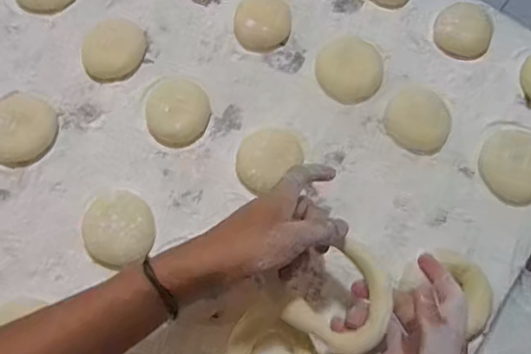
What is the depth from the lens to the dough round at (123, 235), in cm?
44.3
